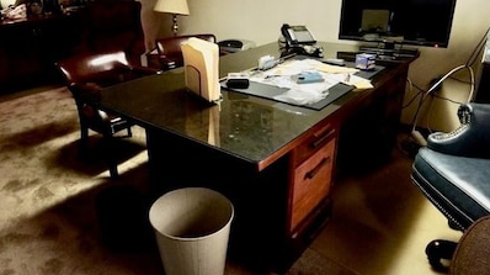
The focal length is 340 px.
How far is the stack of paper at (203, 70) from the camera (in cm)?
148.6
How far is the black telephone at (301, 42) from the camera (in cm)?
237.0
